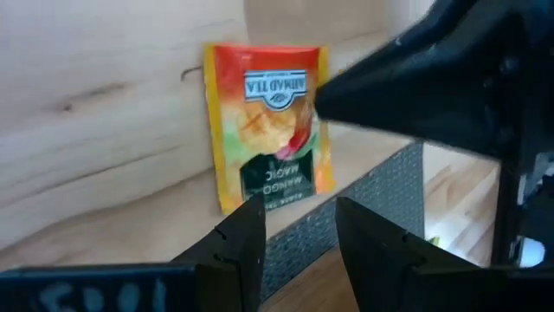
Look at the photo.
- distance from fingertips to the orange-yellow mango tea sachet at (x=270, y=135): 3.8 centimeters
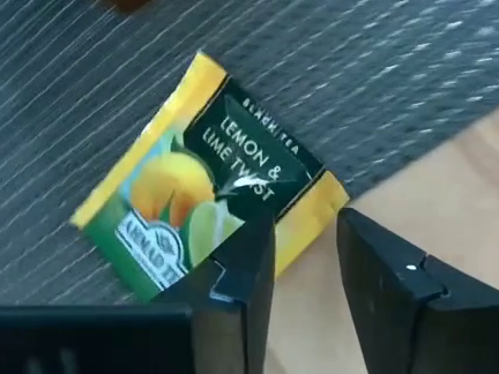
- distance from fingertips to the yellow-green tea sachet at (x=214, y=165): 3.9 centimeters
